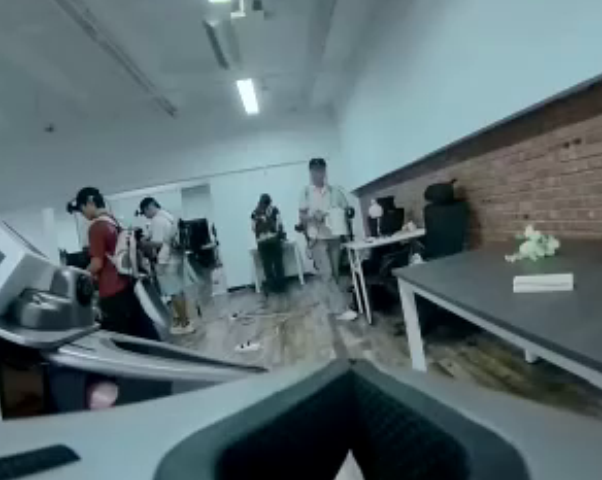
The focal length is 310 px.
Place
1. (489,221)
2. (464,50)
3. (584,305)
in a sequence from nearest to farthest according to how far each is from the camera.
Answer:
(584,305), (464,50), (489,221)

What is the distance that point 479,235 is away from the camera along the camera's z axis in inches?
80.58

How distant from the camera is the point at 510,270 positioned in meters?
0.94

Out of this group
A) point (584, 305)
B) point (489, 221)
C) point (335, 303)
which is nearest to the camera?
point (584, 305)

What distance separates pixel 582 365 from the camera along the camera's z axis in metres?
0.38

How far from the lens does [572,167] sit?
1.12m

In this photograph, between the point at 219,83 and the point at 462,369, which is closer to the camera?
the point at 462,369

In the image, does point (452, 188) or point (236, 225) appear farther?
point (236, 225)

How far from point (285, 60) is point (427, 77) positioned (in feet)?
7.71

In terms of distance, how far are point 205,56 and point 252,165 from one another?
2.06 m

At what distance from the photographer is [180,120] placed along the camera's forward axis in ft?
17.14

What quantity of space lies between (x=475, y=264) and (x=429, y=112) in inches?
59.30

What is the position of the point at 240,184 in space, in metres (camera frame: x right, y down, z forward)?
(-1.058, -0.946, 5.326)

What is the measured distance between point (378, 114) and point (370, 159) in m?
0.75

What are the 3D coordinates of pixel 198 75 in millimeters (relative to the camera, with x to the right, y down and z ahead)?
(-1493, -2278, 4015)

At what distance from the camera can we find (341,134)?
5.13m

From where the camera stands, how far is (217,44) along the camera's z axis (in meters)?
2.54

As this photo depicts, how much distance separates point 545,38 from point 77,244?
24.152 feet

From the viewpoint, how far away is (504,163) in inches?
63.91

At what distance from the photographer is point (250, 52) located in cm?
341.7

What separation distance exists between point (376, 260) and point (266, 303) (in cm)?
198.5

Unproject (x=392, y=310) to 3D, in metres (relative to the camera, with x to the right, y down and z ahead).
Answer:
(0.879, 0.696, 2.919)

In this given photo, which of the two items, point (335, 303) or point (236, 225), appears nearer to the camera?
point (335, 303)
